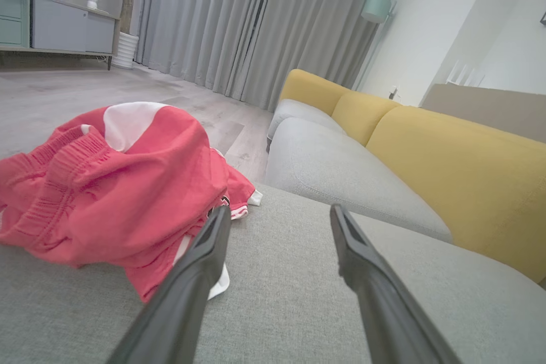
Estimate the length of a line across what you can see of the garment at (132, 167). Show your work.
Real span: about 15.2 cm
Opposite edges: (33, 254), (191, 116)
Apparent span = sqrt((191 - 33)^2 + (254 - 116)^2) = 210 px
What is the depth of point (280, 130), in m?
1.40
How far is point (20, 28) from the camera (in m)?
1.43
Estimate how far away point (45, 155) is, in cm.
18.8
